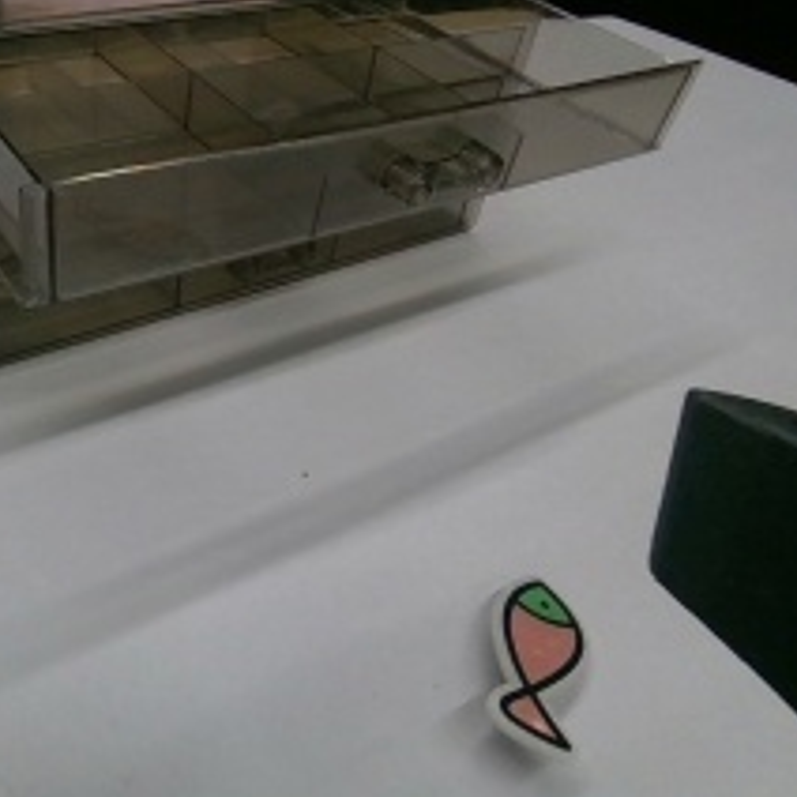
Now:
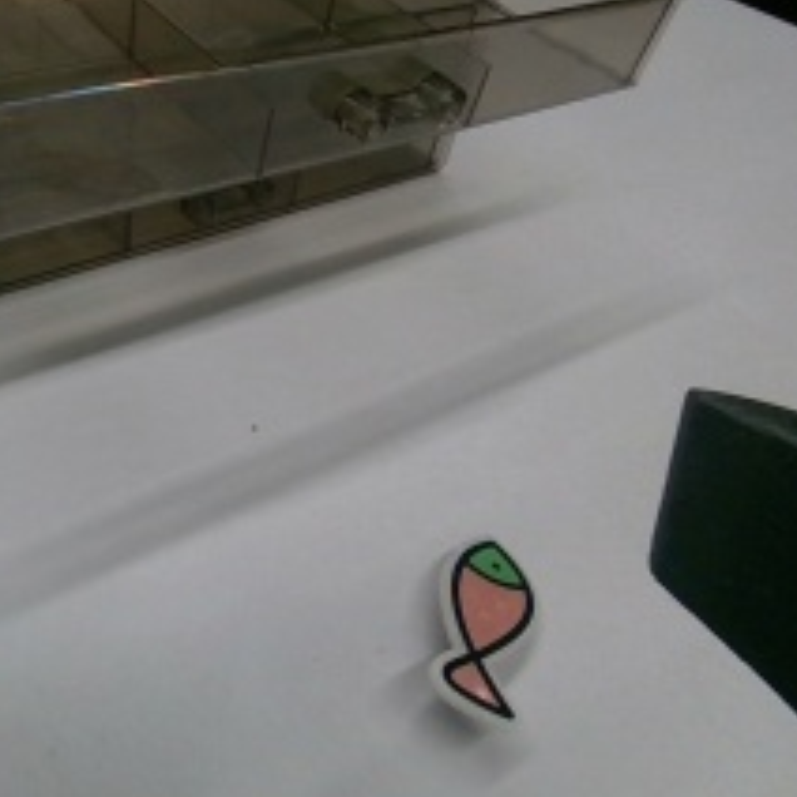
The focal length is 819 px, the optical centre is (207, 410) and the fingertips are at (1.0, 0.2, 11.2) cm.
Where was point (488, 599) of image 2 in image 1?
[539, 637]
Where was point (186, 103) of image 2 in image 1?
[241, 171]
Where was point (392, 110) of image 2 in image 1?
[435, 176]
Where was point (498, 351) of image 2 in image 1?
[535, 400]
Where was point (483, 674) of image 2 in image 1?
[538, 707]
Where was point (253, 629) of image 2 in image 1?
[313, 665]
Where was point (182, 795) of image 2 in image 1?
out of view
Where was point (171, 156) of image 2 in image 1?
[224, 219]
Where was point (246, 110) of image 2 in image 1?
[297, 177]
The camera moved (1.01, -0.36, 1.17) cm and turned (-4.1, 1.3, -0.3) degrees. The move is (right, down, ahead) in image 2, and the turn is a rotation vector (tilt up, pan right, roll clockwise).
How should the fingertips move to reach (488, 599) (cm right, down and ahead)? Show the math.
In image 1: (539, 637)
Lens distortion: small
Without the rotation = (539, 637) rotated by (4.1, -1.3, 0.3) degrees = (511, 575)
Disparity in y = 575 - 599 = -24 px
Pixels from centre = 575 - 410 = 165 px
Depth = (focal length * move down - pixels from centre * move ahead) / disparity = (819 * (-0.36) - 165 * 1.17) / (-24) = (-294.84 - 193.05) / (-24) = -487.89 / (-24) = 20.3 cm
Right of the camera = (x - centre x) * depth / focal length = (488 - 207) * 20.3 / 819 = 7.0 cm
Down from the camera = (y - centre y) * depth / focal length = (599 - 410) * 20.3 / 819 = 4.7 cm
From the fingertips = (right, down, depth) - fingertips = (7.0, 4.7, 20.3) - (1.0, 0.2, 11.2) = (6.0, 4.5, 9.1) cm
Between the fingers? no
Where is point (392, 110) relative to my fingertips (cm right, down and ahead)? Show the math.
In image 1: (435, 176)
Lens distortion: small
Without the rotation = (435, 176) rotated by (4.1, -1.3, 0.3) degrees = (422, 114)
Disparity in x = 422 - 392 = 30 px
Pixels from centre = 422 - 207 = 215 px
Depth = (focal length * move right - pixels from centre * move ahead) / disparity = (819 * 1.01 - 215 * 1.17) / 30 = (827.19 - 251.55) / 30 = 575.64 / 30 = 19.2 cm
Right of the camera = (x - centre x) * depth / focal length = (392 - 207) * 19.2 / 819 = 4.3 cm
Down from the camera = (y - centre y) * depth / focal length = (110 - 410) * 19.2 / 819 = -7.0 cm
From the fingertips = (right, down, depth) - fingertips = (4.3, -7.0, 19.2) - (1.0, 0.2, 11.2) = (3.3, -7.2, 8.0) cm
Between the fingers? no
